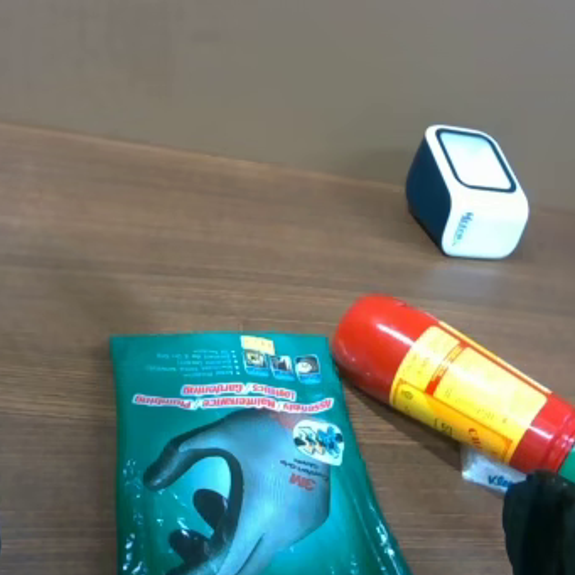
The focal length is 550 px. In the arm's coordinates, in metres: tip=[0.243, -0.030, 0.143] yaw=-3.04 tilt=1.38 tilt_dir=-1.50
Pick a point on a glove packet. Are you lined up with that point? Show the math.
Glove packet: pixel (252, 525)
Spot straight below the gripper: below the picture
Offset right in the picture ≈ 0.026 m
Offset up in the picture ≈ 0.081 m
Picture right, in the arm's axes = (cos(yaw), sin(yaw)) = (cos(-3.04), sin(-3.04)) = (-0.995, -0.101)
Picture up, in the arm's axes = (-sin(yaw), cos(yaw)) = (0.101, -0.995)
Move = offset right × picture right + offset up × picture up = 0.026 × (-0.995, -0.101) + 0.081 × (0.101, -0.995) = (-0.018, -0.083) m
New position = tip + move = (0.243, -0.030) + (-0.018, -0.083) = (0.225, -0.113) m
Distance to move = √((-0.018)² + (-0.083)²) = 0.085 m
Lined up (within 0.02 m)? 0.085 ≥ 0.02, so no
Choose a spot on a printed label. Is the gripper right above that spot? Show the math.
Printed label: pixel (457, 390)
Spot straight below the gripper: below the picture
Offset right in the picture ≈ 0.132 m
Offset up in the picture ≈ 0.154 m
Picture right, in the arm's axes = (cos(yaw), sin(yaw)) = (cos(-3.04), sin(-3.04)) = (-0.995, -0.101)
Picture up, in the arm's axes = (-sin(yaw), cos(yaw)) = (0.101, -0.995)
Move = offset right × picture right + offset up × picture up = 0.132 × (-0.995, -0.101) + 0.154 × (0.101, -0.995) = (-0.116, -0.167) m
New position = tip + move = (0.243, -0.030) + (-0.116, -0.167) = (0.127, -0.197) m
Distance to move = √((-0.116)² + (-0.167)²) = 0.203 m
Lined up (within 0.02 m)? 0.203 ≥ 0.02, so no
